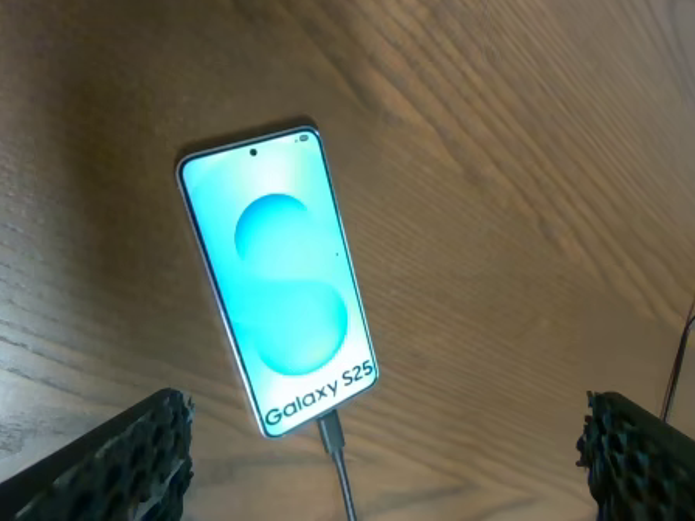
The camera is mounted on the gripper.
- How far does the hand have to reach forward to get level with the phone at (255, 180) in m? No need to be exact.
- about 0.15 m
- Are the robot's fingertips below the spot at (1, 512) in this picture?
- no
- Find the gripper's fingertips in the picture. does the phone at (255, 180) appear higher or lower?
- higher
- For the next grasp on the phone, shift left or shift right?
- left
